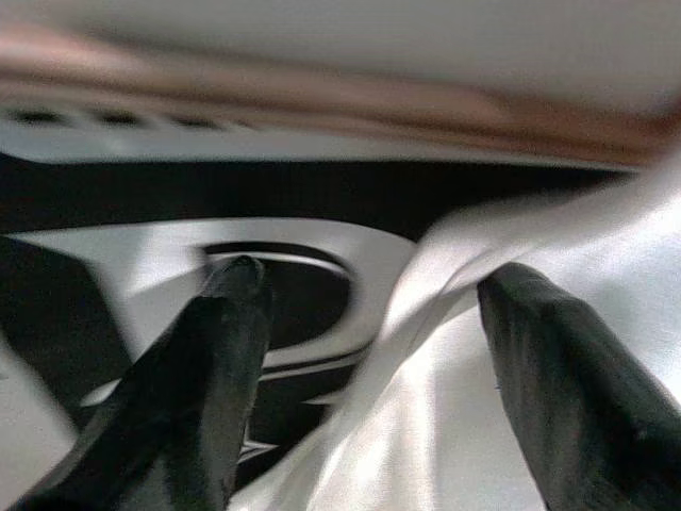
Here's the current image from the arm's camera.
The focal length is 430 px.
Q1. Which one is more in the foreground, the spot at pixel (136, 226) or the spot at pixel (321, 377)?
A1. The spot at pixel (136, 226).

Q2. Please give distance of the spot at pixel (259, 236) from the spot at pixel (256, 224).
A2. 3 mm.

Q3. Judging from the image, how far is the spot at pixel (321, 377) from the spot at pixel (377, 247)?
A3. 49 mm.

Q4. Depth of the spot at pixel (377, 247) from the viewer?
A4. 100 mm.

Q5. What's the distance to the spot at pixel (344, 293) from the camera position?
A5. 109 mm.

